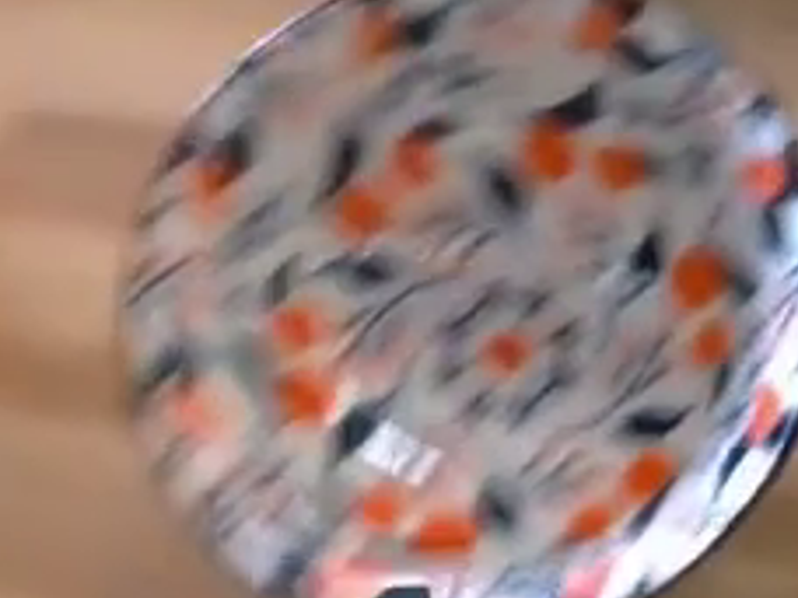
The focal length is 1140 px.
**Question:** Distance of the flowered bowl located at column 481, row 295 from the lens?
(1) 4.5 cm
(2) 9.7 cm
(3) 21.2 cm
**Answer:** 3

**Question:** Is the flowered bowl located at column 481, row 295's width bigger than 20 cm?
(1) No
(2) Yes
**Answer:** 1

